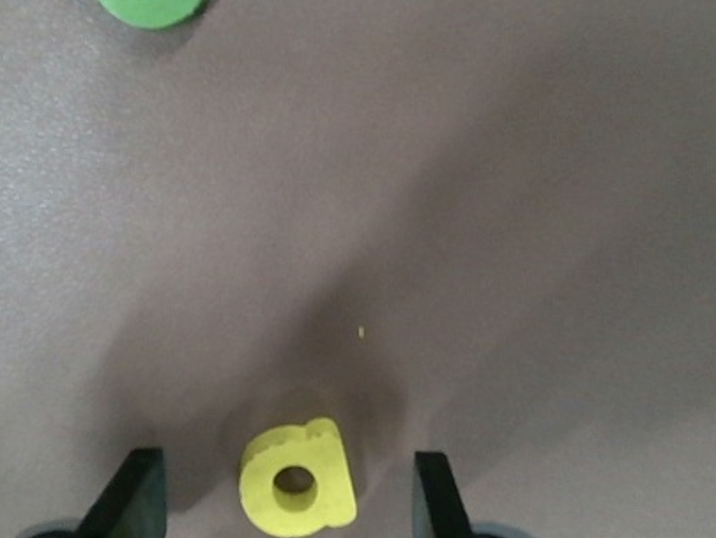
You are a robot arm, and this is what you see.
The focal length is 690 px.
The spot at pixel (361, 411) is how far from the camera, in cm? Reply in plain English. Estimated at 16.0cm.
The spot at pixel (591, 409) is how far from the camera, in cm? Reply in plain English. Estimated at 16.7cm.
The spot at pixel (690, 57) is how far from the camera, in cm? Reply in plain English. Estimated at 14.7cm.
